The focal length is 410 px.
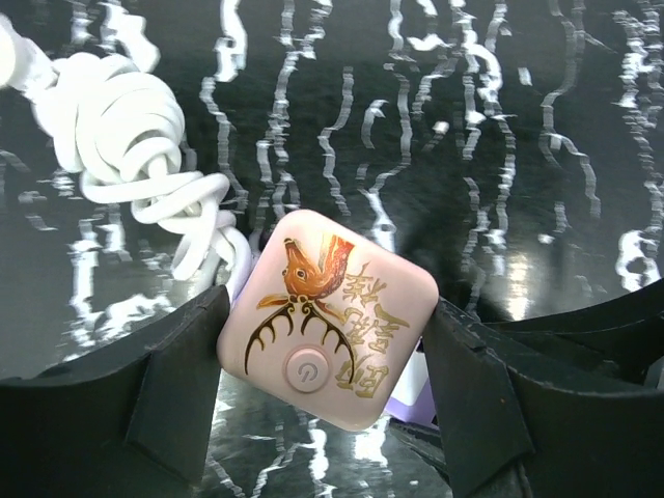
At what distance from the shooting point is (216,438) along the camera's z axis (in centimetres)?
22.1

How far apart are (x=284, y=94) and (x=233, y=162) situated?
0.151 feet

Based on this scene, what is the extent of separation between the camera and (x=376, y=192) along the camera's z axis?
226 millimetres

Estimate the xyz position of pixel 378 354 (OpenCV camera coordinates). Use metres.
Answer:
(0.013, 0.030, 0.122)

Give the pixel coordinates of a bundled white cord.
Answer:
(114, 130)

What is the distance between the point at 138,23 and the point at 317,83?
9.9 cm

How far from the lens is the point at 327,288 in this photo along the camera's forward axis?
119 mm

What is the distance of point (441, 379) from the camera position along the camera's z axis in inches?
4.94

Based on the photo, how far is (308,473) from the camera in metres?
0.226

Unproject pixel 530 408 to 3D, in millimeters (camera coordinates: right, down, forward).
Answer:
(35, 27, 71)

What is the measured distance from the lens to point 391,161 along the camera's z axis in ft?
0.744

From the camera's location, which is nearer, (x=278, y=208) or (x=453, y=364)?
(x=453, y=364)

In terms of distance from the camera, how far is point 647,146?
0.796ft

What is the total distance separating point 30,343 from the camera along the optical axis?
210mm

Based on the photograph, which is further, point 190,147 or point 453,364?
point 190,147

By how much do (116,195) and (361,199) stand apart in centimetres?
12.1

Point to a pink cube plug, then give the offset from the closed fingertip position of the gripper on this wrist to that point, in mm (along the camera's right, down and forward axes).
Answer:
(330, 311), offset (1, -2, -30)

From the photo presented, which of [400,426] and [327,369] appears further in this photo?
[400,426]

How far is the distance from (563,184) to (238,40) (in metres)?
0.203
